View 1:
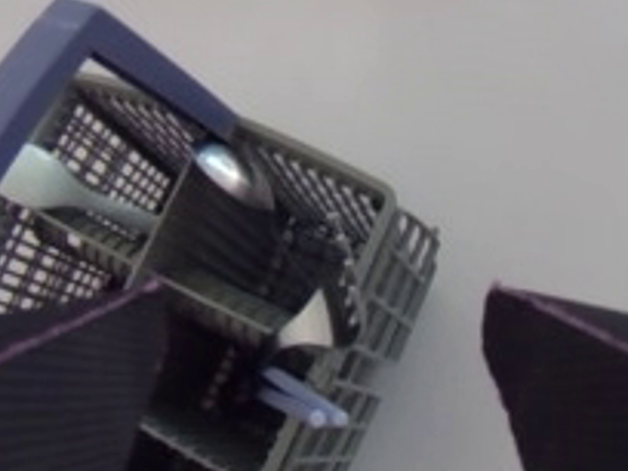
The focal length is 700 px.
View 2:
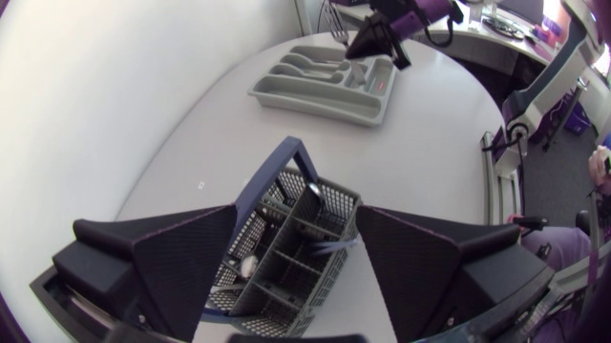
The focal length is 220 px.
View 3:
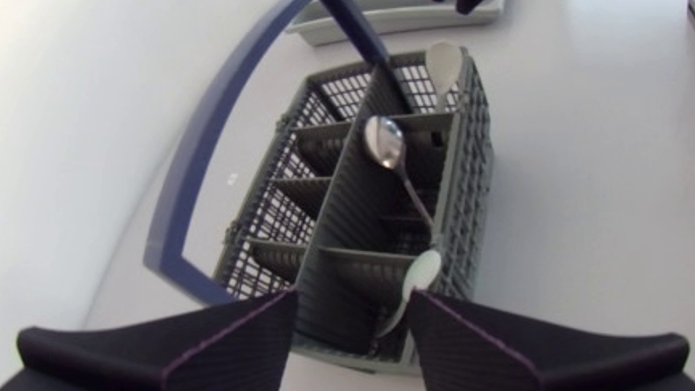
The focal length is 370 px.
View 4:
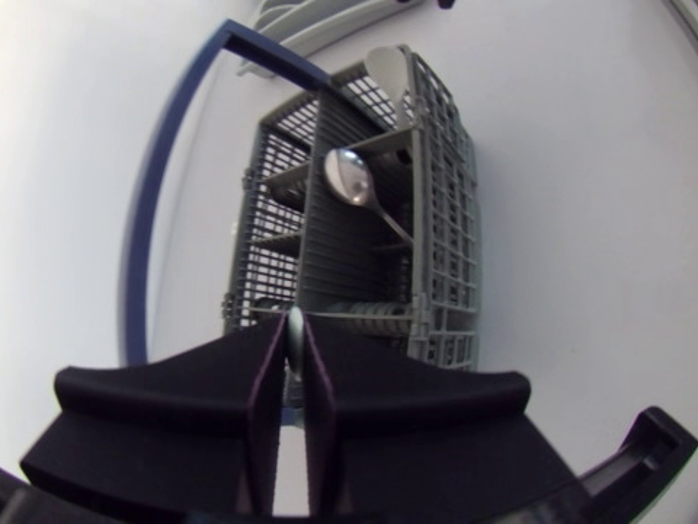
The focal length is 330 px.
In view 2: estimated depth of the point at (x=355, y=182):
404 mm
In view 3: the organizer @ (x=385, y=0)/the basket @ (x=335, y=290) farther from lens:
The organizer
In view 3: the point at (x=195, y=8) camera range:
701 mm
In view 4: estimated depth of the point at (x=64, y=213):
456 mm
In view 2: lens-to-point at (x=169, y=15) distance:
507 mm
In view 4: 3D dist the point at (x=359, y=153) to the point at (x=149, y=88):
692 mm
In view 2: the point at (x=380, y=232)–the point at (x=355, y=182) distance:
327 mm
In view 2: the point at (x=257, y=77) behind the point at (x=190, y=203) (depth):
260 mm
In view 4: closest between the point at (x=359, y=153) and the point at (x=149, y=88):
The point at (x=359, y=153)
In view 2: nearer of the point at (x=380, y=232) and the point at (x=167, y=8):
The point at (x=380, y=232)
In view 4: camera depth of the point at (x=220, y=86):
664 mm
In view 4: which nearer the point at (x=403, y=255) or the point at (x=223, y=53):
The point at (x=403, y=255)
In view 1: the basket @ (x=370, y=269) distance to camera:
222 mm
